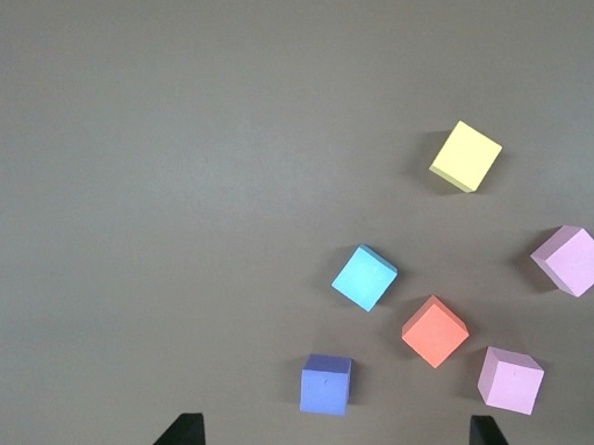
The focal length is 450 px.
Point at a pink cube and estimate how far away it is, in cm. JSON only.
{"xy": [569, 257], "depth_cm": 54.7}
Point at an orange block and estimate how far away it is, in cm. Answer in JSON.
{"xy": [435, 332], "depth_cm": 57.1}
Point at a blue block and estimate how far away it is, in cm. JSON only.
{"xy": [367, 274], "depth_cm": 56.7}
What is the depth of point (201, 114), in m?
0.606
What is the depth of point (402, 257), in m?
0.620
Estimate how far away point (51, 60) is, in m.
0.606
